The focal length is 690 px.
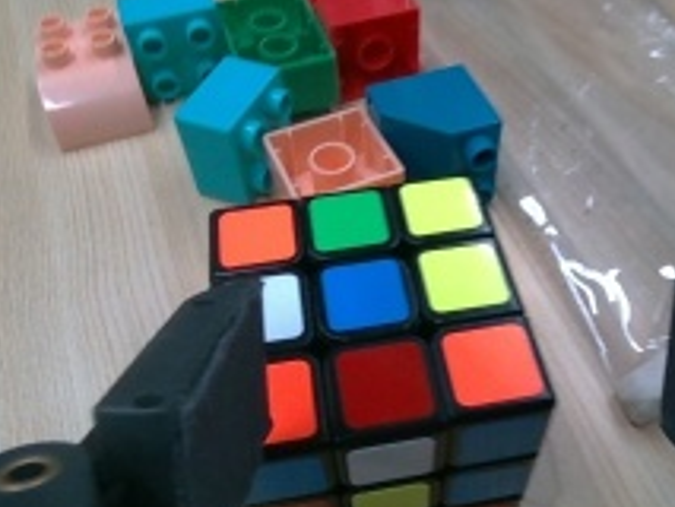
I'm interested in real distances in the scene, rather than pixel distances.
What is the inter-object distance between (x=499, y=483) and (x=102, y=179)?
16.6 centimetres

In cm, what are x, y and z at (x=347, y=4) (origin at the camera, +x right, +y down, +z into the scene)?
(0.4, -8.3, 23.5)

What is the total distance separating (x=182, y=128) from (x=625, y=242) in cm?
13.5

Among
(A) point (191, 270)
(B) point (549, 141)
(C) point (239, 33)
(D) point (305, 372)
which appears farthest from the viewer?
(C) point (239, 33)

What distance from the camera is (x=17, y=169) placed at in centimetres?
24.3

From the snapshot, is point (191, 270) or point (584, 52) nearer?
point (191, 270)

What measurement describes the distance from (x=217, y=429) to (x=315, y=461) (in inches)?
1.70

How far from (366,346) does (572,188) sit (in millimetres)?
123

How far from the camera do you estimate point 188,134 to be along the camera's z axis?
0.678 feet

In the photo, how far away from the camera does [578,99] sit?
9.54 inches

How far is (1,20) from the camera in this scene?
30.2cm

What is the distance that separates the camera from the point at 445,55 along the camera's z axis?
0.868ft

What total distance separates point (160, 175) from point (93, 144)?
30 millimetres

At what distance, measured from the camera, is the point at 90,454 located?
0.068m

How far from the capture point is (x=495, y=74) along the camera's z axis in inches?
10.04

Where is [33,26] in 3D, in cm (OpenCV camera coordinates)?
(-12.3, -9.2, 29.7)

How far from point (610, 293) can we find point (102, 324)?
0.468 ft

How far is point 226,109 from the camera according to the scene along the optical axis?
0.670 feet

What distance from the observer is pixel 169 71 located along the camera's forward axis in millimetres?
250

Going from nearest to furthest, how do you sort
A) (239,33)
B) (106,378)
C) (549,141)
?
(106,378) → (549,141) → (239,33)

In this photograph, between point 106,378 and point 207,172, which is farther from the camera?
point 207,172

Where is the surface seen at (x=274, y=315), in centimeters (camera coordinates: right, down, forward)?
(-1.0, 1.0, 11.4)

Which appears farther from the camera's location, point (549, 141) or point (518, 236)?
point (549, 141)
